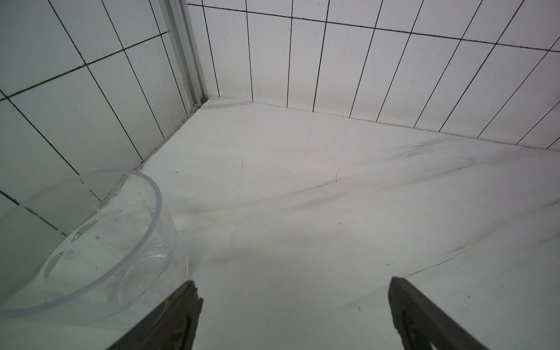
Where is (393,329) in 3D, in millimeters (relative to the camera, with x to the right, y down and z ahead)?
(43, 58, 79)

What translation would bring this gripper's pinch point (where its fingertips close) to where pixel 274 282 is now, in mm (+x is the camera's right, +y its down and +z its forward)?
(-9, 39, 78)

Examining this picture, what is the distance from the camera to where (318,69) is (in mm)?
368

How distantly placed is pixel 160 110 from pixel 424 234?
0.434m

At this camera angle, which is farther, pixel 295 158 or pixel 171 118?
pixel 171 118

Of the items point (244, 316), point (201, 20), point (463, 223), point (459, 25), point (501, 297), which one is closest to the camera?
point (244, 316)

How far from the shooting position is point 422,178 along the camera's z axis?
27.3 centimetres

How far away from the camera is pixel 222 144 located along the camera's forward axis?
29.9cm

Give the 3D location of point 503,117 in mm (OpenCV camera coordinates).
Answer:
(396, -98, 354)

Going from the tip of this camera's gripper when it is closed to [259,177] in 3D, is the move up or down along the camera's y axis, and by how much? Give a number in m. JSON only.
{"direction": "up", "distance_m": 0.047}

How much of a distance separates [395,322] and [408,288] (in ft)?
0.056

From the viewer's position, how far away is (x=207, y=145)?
0.969ft

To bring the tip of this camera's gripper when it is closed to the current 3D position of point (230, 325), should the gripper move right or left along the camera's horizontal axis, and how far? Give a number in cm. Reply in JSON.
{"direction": "left", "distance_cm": 4.2}

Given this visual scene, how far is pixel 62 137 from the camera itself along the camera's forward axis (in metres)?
0.220

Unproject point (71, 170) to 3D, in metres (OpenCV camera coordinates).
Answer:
(-0.253, -0.004, 0.231)

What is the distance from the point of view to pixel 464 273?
0.625 feet

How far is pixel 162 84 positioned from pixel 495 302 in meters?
0.512

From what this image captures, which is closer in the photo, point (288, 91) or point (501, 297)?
point (501, 297)

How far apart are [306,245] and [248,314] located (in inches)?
2.96

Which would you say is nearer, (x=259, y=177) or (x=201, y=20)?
(x=259, y=177)

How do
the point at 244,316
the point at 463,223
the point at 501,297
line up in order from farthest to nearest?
the point at 463,223
the point at 501,297
the point at 244,316

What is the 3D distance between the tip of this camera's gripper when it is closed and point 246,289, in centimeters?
9.1

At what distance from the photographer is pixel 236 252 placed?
0.189 meters

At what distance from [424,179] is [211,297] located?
29.1 cm

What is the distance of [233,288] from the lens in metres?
0.168

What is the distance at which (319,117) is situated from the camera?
1.204 ft

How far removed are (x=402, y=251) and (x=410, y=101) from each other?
29.2 cm
